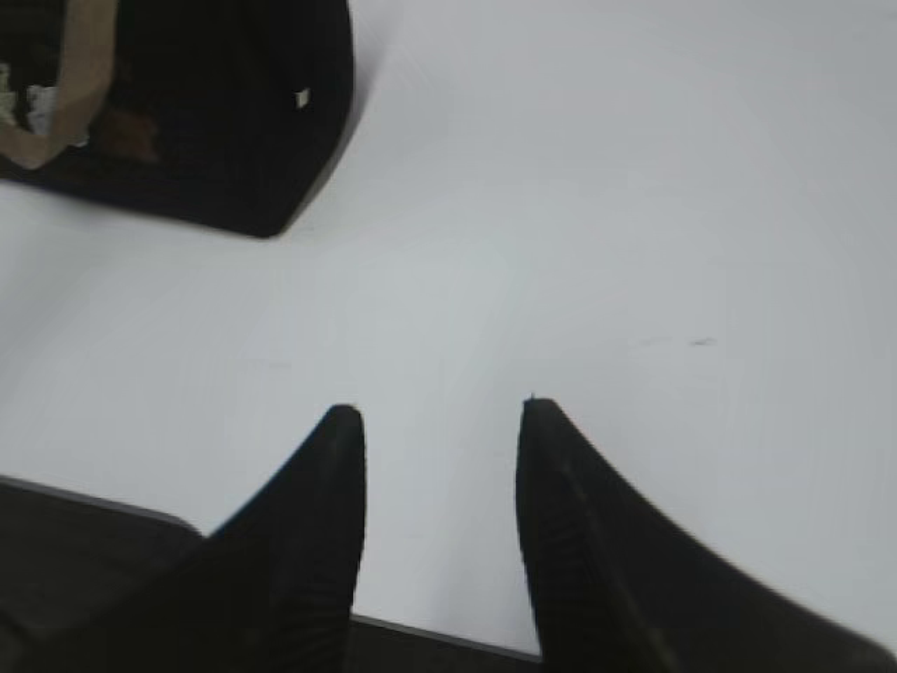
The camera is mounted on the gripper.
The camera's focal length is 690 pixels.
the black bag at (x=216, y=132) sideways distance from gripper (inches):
left: 5.0
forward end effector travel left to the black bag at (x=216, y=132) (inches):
12.3
